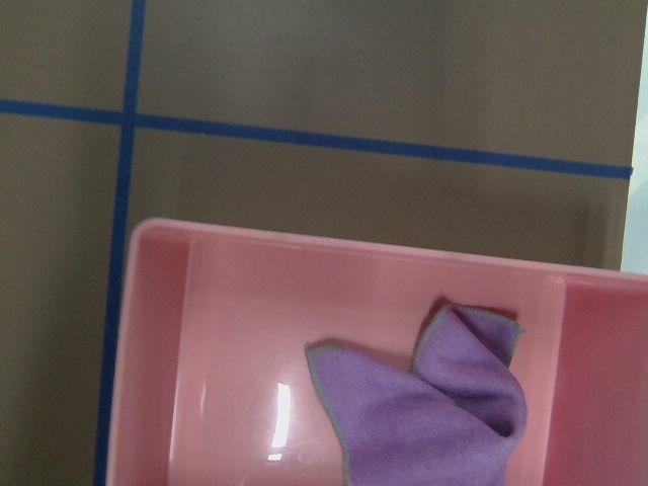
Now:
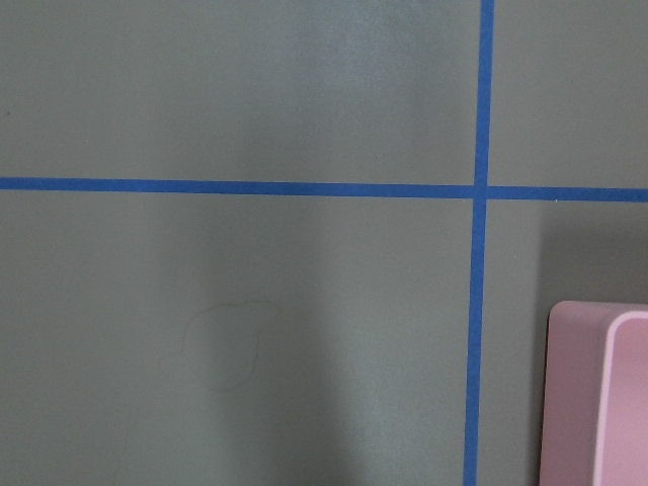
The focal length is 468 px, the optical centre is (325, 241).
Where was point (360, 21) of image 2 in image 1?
out of view
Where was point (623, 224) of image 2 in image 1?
[264, 161]
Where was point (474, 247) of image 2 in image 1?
[120, 173]
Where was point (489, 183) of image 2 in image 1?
[137, 111]
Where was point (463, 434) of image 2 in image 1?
[99, 358]
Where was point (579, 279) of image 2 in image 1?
[220, 212]
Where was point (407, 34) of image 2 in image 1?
out of view
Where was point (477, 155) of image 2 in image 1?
[128, 82]
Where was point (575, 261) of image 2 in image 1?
[217, 194]
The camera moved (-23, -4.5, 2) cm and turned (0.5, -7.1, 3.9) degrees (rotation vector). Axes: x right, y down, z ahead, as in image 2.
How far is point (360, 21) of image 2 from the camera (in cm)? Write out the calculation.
In image 1: out of view, so can't triangulate
Depth by eye: about 36.1 cm
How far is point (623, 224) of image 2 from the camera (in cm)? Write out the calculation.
In image 1: (264, 161)
Lens distortion: small
Corrected for the turn = (264, 161) rotated by (-0.5, 7.1, -3.9) degrees = (317, 168)
Parallax in x = 317 - 623 = -306 px
Pixels from centre = 317 - 325 = -8 px
Depth = (focal length * move right - pixels from centre * move ahead) / parallax = (468 * (-23) - (-8) * 2) / (-306) = (-10764 - (-16)) / (-306) = -10748 / (-306) = 35.1 cm
